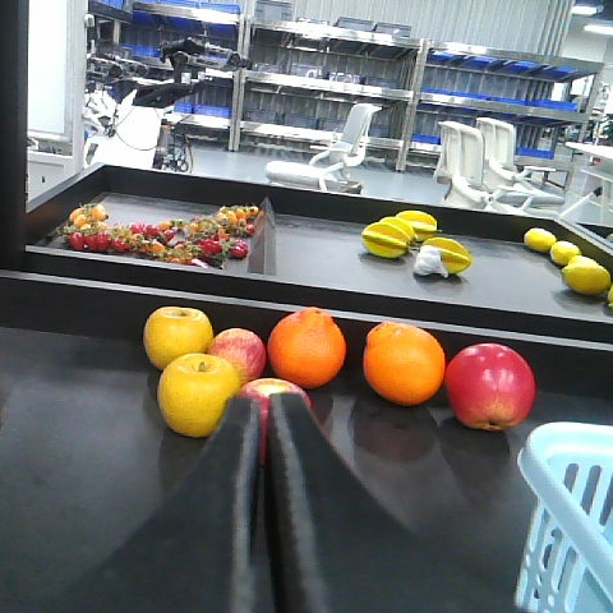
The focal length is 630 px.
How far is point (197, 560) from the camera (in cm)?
6.7
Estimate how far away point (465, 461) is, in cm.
64.2
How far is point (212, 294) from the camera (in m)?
0.89
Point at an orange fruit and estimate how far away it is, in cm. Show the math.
Pixel: (305, 344)
Endpoints: (289, 314), (323, 383)
Size in pixels = sqrt((323 - 289)^2 + (383 - 314)^2) = 77 px
Actual size ≈ 8.8 cm
Depth = focal length * actual size / size in pixels = 630 * 8.8 / 77 = 72.0 cm
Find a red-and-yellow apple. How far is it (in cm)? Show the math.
Pixel: (240, 345)
Endpoints: (220, 332), (262, 371)
Size in pixels = sqrt((262 - 220)^2 + (371 - 332)^2) = 57 px
Actual size ≈ 6.5 cm
Depth = focal length * actual size / size in pixels = 630 * 6.5 / 57 = 71.8 cm
